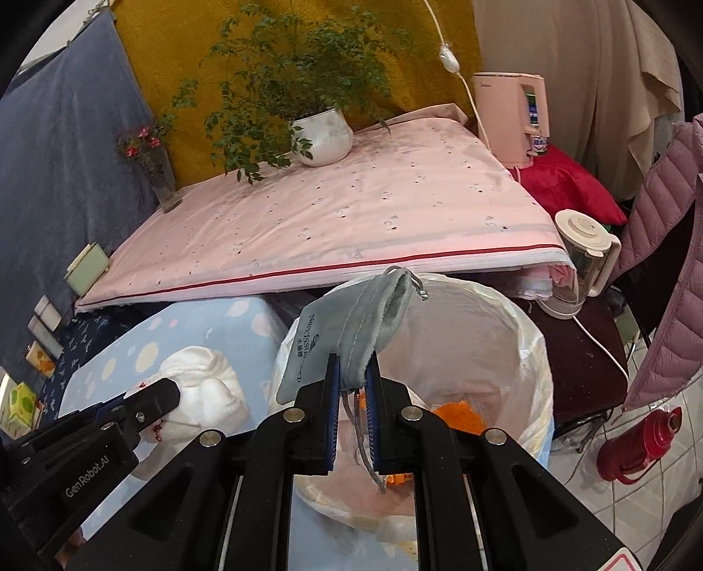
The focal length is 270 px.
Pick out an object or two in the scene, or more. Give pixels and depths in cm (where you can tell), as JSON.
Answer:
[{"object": "pink quilted jacket", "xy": [679, 326]}, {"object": "white plastic-lined trash bin", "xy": [532, 352], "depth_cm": 19.3}]

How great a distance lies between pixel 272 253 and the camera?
36.9 centimetres

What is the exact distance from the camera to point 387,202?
1.318 ft

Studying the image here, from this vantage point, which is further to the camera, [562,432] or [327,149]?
[327,149]

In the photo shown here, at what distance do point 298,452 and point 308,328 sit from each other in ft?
0.28

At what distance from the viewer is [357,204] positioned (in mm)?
418

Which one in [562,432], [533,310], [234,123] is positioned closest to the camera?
[562,432]

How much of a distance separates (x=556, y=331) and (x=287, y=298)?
1.820 feet

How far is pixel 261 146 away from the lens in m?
0.56

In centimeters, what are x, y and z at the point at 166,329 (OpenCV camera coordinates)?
(-31.7, 5.7, 38.3)

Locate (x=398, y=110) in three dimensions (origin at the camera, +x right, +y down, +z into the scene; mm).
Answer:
(142, -582, 703)

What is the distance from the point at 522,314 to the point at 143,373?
509mm

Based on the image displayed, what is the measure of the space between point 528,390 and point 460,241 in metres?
0.18

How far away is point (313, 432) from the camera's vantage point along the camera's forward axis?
0.07 m

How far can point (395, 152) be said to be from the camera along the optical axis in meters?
0.58

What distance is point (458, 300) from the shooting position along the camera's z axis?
277 mm

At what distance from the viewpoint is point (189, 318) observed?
1.262 feet

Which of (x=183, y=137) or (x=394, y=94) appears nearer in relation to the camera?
(x=394, y=94)
